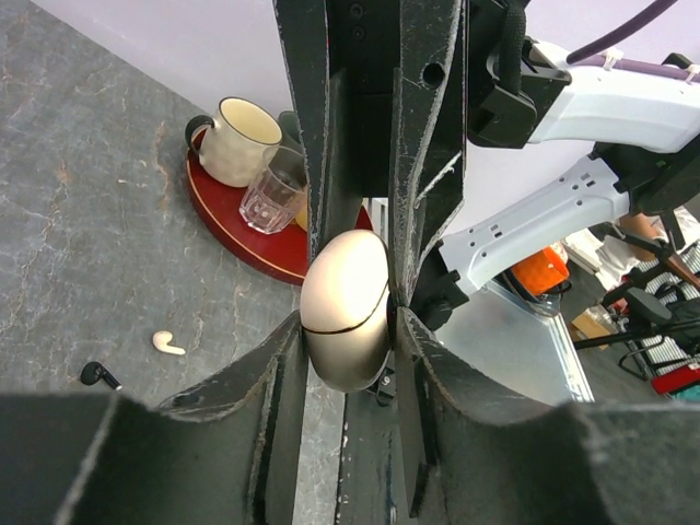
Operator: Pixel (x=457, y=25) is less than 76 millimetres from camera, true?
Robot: no
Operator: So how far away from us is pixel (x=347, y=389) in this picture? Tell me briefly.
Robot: Around 131 millimetres.
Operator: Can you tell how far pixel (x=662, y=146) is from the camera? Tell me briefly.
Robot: Approximately 370 millimetres.
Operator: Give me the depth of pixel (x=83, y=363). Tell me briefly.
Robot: Depth: 345 millimetres.
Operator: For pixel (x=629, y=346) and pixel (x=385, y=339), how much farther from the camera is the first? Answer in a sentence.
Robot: That's about 2985 millimetres.
